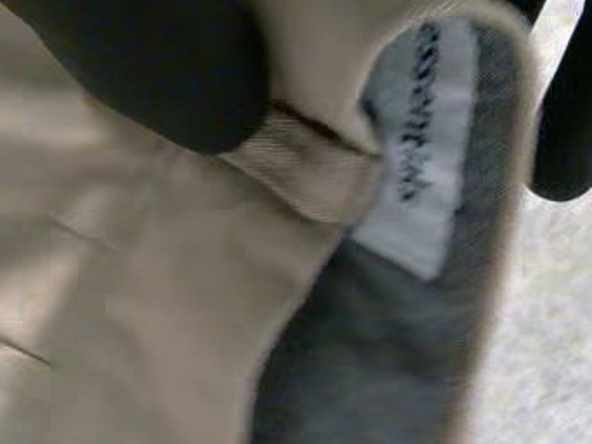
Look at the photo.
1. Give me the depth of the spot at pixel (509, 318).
About 26.6 inches
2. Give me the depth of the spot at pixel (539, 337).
About 26.2 inches
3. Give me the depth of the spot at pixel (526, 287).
About 26.5 inches
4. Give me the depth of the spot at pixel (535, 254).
About 26.6 inches
